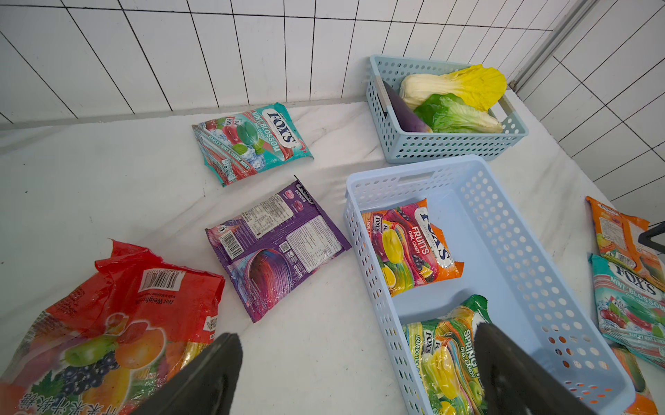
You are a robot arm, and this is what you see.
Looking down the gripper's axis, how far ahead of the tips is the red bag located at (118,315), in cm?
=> Around 9.9 centimetres to go.
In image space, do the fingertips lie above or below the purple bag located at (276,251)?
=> In the photo, the fingertips are below the purple bag located at (276,251).
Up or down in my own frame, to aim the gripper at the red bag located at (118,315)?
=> It's down in the gripper's frame.
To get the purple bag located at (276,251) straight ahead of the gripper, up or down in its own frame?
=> The gripper should go down.
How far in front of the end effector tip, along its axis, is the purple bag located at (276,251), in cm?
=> Roughly 19.0 centimetres ahead of the tips.
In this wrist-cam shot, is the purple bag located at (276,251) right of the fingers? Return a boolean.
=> False
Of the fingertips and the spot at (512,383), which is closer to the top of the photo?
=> The fingertips are closer to the top edge than the spot at (512,383).
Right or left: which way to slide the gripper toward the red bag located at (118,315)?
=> Left, as far as I can tell.
